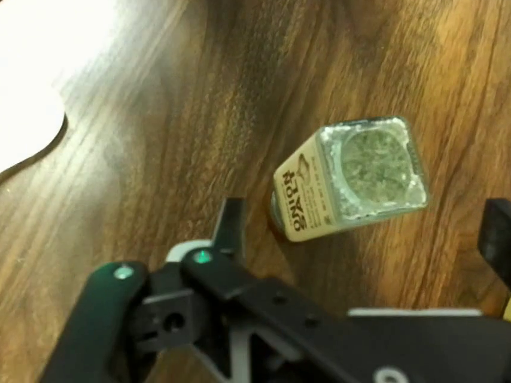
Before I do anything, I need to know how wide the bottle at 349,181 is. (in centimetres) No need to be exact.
4 cm.
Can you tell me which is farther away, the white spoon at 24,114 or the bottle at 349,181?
The white spoon.
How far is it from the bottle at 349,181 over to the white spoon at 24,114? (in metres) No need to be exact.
0.18 m.
